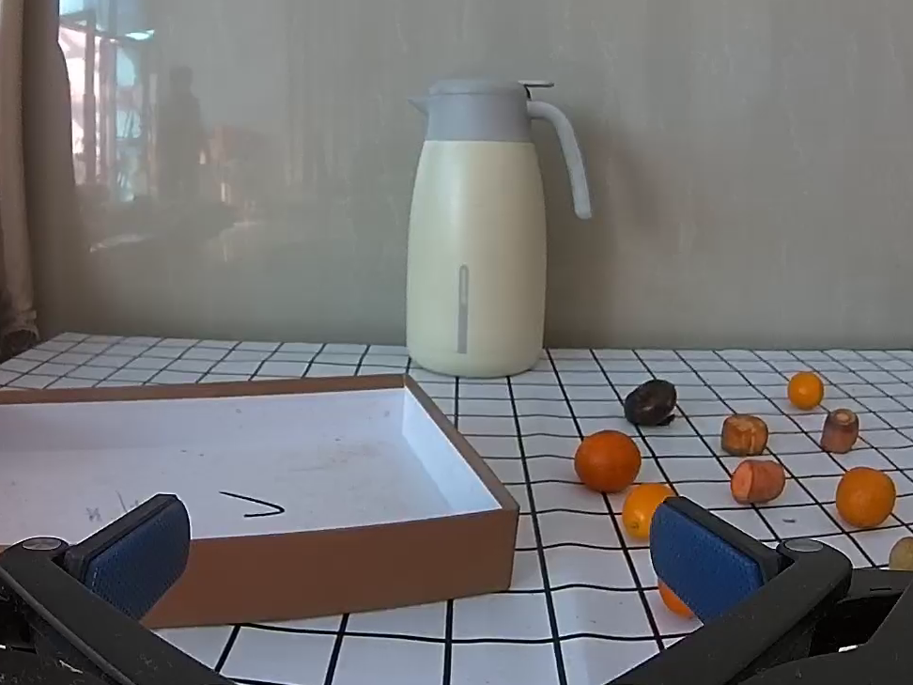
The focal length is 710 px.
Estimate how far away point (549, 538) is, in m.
0.370
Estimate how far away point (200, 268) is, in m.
0.783
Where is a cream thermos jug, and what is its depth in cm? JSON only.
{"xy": [477, 237], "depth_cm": 61.4}
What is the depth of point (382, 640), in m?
0.286
